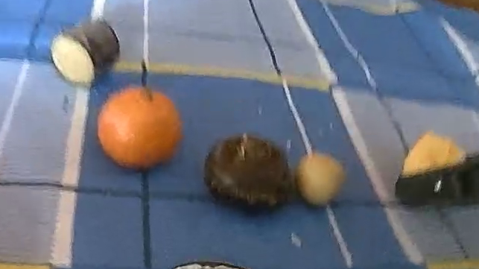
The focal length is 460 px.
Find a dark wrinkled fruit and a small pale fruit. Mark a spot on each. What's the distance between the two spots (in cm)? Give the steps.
Dark wrinkled fruit: at (249, 172), depth ≈ 21.6 cm
Small pale fruit: at (319, 172), depth ≈ 22.8 cm
Offset across the image ≈ 3.6 cm
Depth offset = 22.8 - 21.6 = 1.2 cm
Distance = √(offset across the image² + depth offset²) = √(3.6² + 1.2²) = 3.8 cm
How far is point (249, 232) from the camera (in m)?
0.218
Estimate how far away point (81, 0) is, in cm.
33.9
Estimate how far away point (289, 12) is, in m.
0.390
